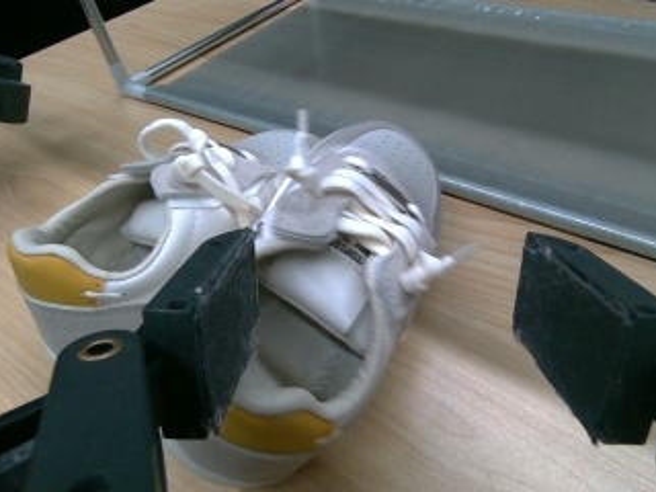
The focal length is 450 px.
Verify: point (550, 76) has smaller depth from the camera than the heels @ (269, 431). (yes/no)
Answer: no
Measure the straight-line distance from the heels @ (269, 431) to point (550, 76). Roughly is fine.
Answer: 12 inches
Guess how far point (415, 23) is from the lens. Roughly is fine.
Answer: 15 inches
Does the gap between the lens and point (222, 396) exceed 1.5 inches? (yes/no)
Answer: yes
